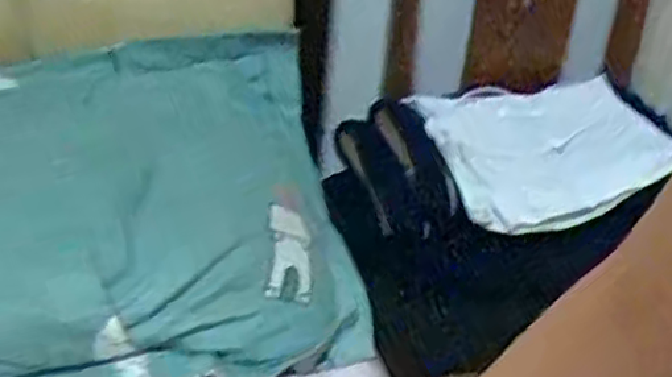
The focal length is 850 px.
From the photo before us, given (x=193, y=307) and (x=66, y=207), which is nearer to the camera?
(x=193, y=307)

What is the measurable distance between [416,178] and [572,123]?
0.875 feet

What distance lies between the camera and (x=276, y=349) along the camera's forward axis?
0.725m

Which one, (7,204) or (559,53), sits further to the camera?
(559,53)

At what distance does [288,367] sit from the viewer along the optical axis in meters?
0.723

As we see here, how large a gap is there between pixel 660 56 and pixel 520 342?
2.871 ft

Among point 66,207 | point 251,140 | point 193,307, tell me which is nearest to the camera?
point 193,307

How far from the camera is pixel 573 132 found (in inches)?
42.83

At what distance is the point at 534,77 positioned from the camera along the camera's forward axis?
1.223 meters

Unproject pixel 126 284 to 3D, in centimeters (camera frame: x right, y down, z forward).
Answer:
(-16.9, 7.7, 68.2)

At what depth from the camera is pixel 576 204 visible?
0.966 meters

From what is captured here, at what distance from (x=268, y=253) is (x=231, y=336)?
8.4 centimetres

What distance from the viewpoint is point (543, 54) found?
3.980ft

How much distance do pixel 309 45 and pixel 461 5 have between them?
215mm

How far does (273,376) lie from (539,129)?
0.543 meters

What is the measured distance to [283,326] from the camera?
2.414 ft

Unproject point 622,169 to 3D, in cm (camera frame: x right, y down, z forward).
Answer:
(34.0, -2.2, 101.2)

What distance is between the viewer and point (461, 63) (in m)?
1.186

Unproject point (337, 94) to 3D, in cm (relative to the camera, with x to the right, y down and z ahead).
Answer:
(0.2, -14.3, 129.7)

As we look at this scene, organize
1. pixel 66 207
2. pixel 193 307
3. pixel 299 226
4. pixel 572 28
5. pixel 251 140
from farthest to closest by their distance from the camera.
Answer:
pixel 572 28, pixel 251 140, pixel 66 207, pixel 299 226, pixel 193 307

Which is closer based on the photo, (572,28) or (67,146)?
(67,146)

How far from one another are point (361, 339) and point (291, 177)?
478 millimetres

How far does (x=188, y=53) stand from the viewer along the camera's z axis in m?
0.996
